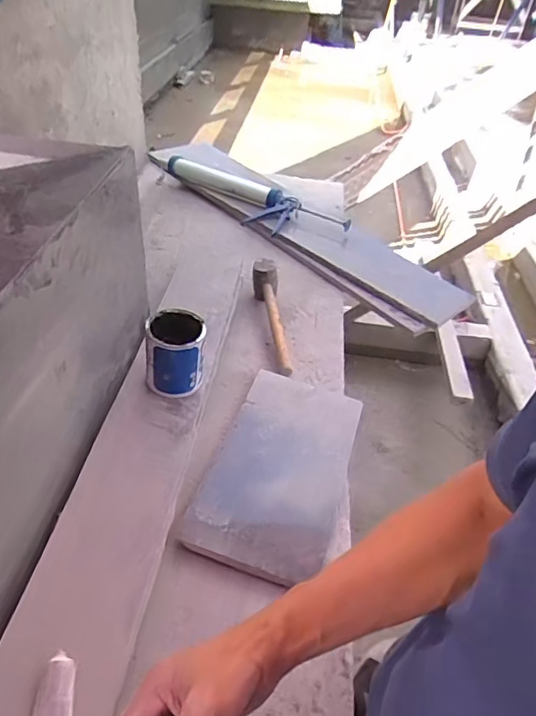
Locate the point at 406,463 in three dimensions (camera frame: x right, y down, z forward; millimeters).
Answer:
(545, 417, 2008)

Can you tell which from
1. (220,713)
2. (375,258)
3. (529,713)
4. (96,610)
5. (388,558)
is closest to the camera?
(529,713)

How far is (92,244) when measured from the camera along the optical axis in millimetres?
768

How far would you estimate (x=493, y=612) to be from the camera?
270 millimetres

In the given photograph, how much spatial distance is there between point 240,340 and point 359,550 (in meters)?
0.790

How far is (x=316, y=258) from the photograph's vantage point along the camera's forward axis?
1474mm

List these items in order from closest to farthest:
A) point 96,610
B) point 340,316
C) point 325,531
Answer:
point 96,610
point 325,531
point 340,316

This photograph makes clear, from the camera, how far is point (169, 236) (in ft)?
5.032

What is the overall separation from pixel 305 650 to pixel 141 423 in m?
0.508

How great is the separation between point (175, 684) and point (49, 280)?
47.2 cm

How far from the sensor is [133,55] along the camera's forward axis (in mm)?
1727

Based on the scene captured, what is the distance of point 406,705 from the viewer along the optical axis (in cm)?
38.0

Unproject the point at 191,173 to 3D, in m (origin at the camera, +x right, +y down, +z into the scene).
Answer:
(-0.263, -0.636, 1.747)

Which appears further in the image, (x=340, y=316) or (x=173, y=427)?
(x=340, y=316)

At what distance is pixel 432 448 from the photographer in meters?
2.071

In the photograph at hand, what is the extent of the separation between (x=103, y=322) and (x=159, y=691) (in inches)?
23.69

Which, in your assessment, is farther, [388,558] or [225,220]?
[225,220]

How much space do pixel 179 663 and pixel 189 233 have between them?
1320mm

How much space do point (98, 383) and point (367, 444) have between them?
1.381m

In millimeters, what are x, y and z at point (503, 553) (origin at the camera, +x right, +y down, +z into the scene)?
(127, 105, 274)

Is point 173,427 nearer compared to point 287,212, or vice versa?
point 173,427

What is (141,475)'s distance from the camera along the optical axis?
0.775m

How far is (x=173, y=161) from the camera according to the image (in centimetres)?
189.4
